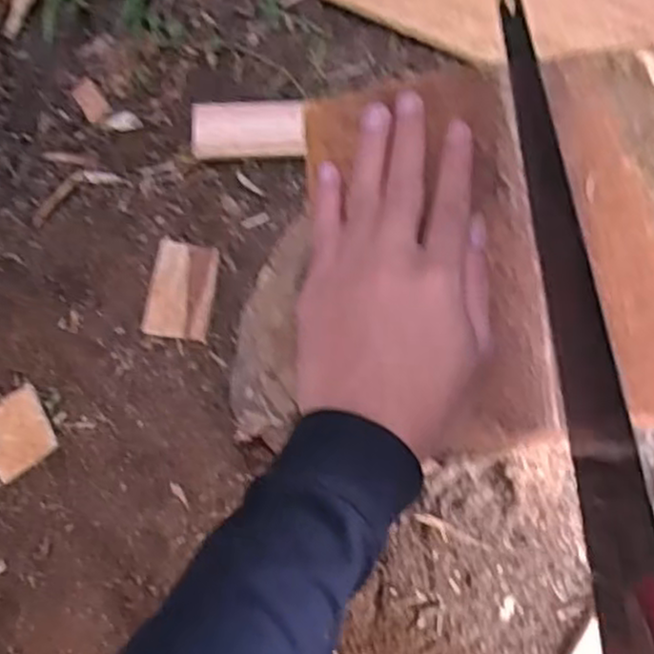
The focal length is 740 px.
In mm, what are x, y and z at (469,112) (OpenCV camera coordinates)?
(69, -105, 390)

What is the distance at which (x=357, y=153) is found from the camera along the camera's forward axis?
38.2cm

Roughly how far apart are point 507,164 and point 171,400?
28.1cm

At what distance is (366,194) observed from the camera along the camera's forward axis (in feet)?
1.219

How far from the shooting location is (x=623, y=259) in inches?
15.14

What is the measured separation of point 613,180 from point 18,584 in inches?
18.37

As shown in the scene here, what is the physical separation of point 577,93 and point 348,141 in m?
0.115

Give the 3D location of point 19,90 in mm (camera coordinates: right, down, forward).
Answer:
(-282, -216, 677)

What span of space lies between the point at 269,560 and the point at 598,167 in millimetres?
256

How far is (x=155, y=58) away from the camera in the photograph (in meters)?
0.619

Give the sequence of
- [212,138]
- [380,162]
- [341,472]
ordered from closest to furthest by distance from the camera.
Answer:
[341,472]
[380,162]
[212,138]

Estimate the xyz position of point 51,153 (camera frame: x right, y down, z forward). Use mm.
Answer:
(-233, -146, 623)

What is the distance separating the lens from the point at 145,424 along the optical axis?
1.741 feet

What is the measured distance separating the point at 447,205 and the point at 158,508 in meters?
0.294

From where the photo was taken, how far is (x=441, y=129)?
1.273 feet

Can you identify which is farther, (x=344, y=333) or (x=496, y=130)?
(x=496, y=130)

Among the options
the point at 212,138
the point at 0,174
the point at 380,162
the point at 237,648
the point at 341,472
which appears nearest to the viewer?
the point at 237,648

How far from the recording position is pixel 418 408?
0.333m

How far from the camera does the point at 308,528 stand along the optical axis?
27.9 centimetres

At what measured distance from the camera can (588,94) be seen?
0.395 metres

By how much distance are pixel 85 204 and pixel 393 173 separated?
1.034ft

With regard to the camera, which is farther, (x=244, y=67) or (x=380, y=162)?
(x=244, y=67)

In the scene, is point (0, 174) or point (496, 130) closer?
point (496, 130)
